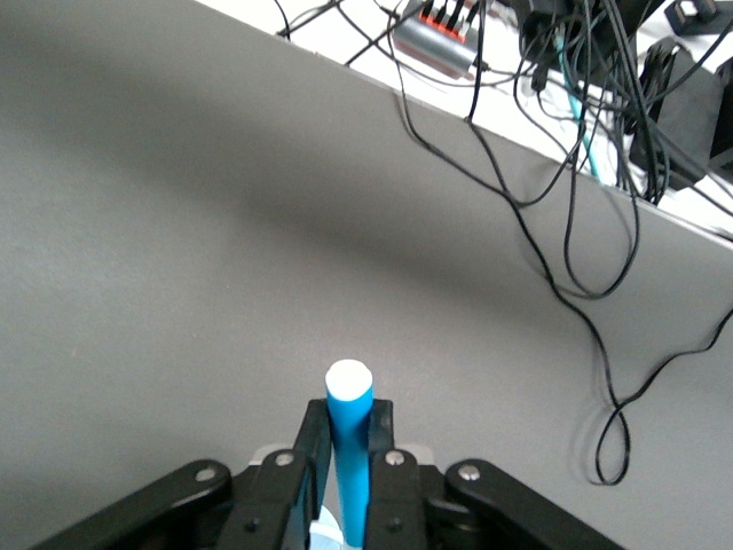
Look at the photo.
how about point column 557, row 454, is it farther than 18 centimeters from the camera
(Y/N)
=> Y
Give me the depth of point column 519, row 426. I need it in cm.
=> 39.6
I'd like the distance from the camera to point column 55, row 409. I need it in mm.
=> 309
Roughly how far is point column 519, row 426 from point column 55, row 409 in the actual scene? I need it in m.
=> 0.368
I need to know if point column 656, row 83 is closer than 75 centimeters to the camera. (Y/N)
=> Y
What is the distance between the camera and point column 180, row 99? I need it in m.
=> 0.393
